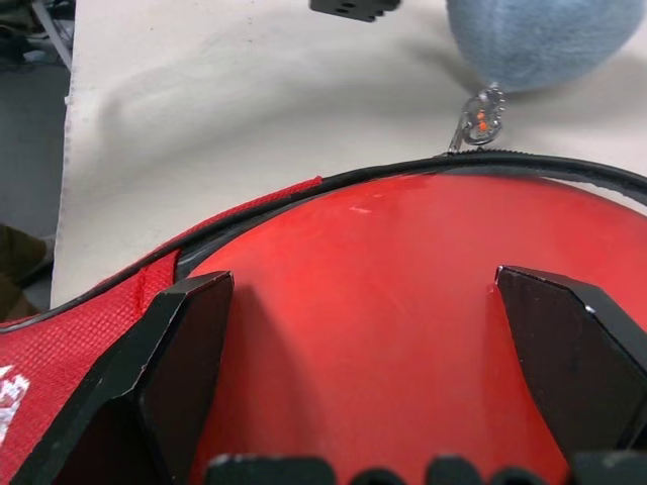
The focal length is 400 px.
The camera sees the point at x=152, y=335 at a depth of 7 cm.
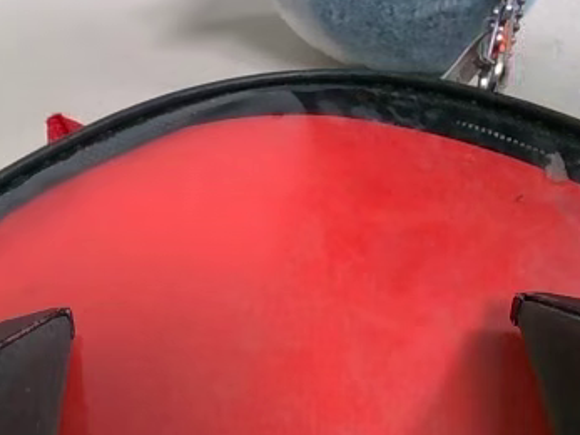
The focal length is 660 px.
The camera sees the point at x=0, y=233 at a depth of 12 cm.
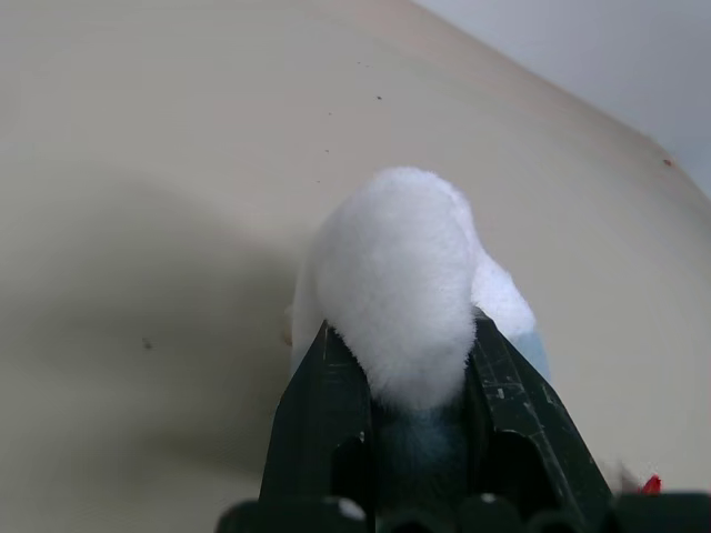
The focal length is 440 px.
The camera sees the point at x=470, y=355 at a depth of 7 cm.
